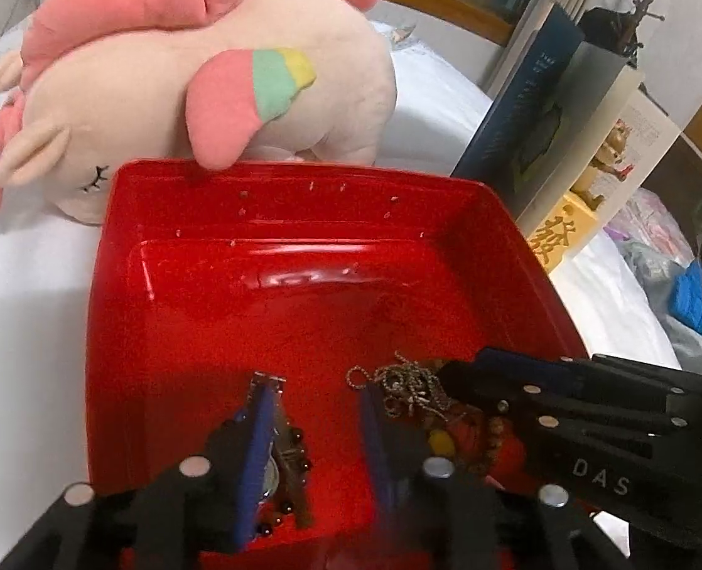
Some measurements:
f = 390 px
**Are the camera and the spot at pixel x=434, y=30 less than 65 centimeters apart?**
no

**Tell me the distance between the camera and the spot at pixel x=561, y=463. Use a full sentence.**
The estimated depth of the spot at pixel x=561, y=463 from the camera is 9.5 centimeters.

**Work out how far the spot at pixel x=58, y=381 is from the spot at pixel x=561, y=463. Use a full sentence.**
The actual distance between the spot at pixel x=58, y=381 and the spot at pixel x=561, y=463 is close to 22.4 centimeters.

